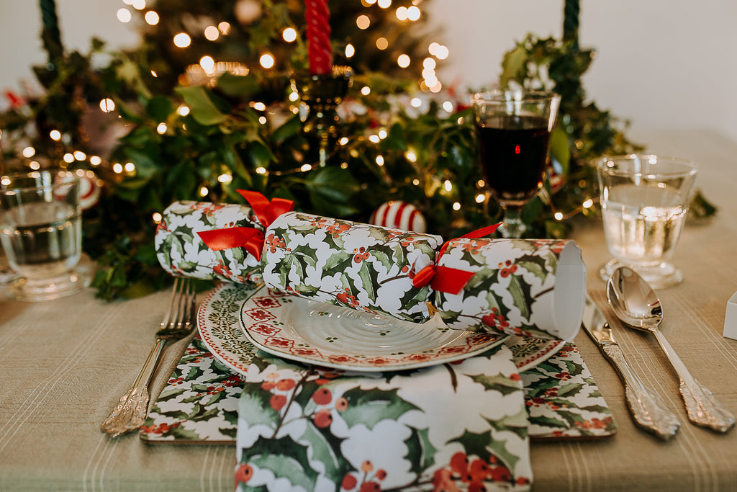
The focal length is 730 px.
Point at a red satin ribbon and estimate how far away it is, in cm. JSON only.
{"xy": [248, 233], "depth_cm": 56.1}
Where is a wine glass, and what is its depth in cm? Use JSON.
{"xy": [514, 147], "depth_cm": 63.3}
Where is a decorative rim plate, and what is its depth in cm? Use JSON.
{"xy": [245, 351], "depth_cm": 48.7}
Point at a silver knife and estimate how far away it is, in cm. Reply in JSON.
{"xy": [632, 385], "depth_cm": 47.0}
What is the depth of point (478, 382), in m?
0.428
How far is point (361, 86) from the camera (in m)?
0.789
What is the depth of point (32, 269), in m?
0.672
